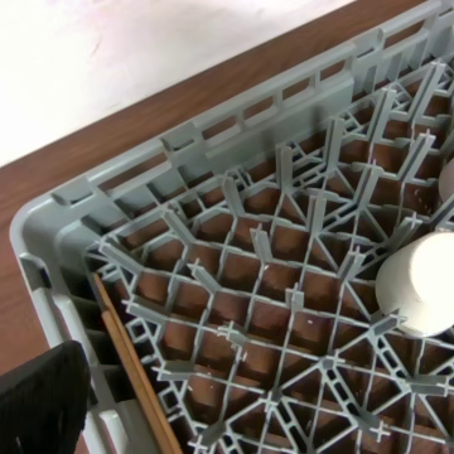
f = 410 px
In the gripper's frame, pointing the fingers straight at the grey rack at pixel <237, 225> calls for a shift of 4.6 centimeters to the left and 9.4 centimeters down.
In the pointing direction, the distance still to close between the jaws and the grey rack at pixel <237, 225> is 29.1 centimeters.
